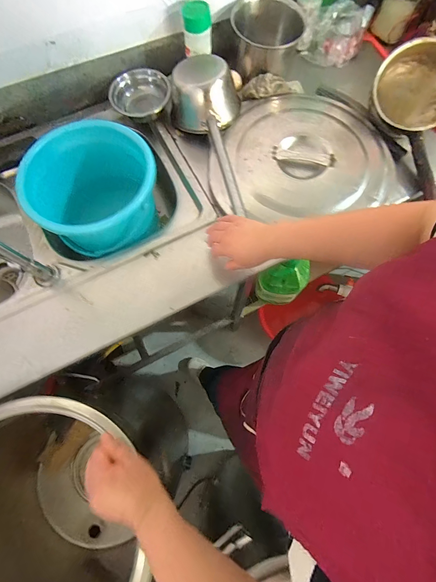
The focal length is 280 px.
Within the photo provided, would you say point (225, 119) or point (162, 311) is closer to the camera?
point (162, 311)

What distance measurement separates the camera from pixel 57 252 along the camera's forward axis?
0.64 metres

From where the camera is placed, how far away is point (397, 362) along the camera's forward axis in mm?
188

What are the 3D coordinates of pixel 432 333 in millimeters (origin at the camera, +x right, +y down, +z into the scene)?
(139, 27, 184)

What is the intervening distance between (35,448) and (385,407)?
107.9cm

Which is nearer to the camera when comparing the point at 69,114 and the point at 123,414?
the point at 69,114

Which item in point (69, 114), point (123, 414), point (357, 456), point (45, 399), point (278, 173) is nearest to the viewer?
point (357, 456)

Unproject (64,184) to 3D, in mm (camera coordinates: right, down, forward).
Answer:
(-393, -274, 727)

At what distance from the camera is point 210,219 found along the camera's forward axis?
642 mm

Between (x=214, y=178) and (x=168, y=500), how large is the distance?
1.991 feet

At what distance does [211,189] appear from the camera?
0.66 metres

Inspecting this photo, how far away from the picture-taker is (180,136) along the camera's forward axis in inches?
28.12

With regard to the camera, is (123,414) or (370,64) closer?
(370,64)

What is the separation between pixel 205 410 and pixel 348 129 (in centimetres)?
118.8

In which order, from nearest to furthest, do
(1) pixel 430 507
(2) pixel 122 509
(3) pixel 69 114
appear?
(1) pixel 430 507
(2) pixel 122 509
(3) pixel 69 114

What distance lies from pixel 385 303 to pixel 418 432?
99mm

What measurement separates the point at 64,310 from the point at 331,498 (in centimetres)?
57.3

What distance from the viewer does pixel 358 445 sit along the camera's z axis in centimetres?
16.7

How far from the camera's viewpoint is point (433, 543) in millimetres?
124

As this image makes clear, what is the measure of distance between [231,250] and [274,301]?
544mm

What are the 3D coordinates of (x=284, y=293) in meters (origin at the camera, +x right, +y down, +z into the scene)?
(0.209, 0.009, 0.885)

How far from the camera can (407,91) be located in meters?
0.71

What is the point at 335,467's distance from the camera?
0.17m
